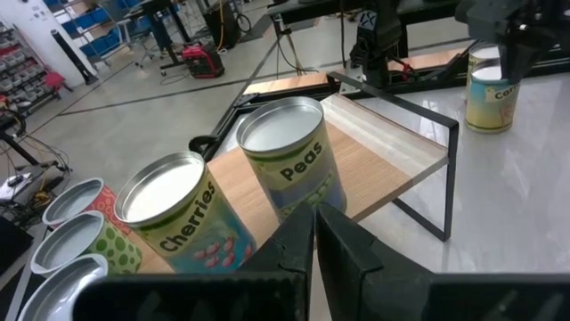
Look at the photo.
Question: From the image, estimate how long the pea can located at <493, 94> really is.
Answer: 4.4 inches.

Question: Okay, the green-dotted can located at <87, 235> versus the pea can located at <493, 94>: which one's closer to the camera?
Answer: The green-dotted can.

